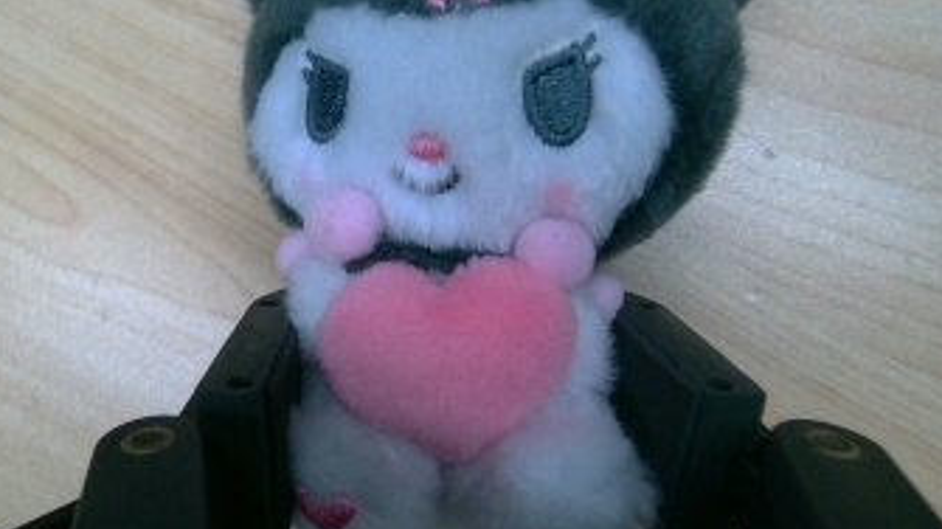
Operator: Going from the pink felt heart seen at [445, 353] to the plush toy seen at [490, 111], what are the camera-frame left/right, up/down and forward/back distances?
(A) 0.5cm to the right; 2.9cm down; 0.1cm forward
(B) 0.5cm to the right; 2.9cm up; 0.1cm forward
Robot: (B)
Operator: Is the pink felt heart narrower than 1cm or not?
(A) Yes
(B) No
Robot: (B)
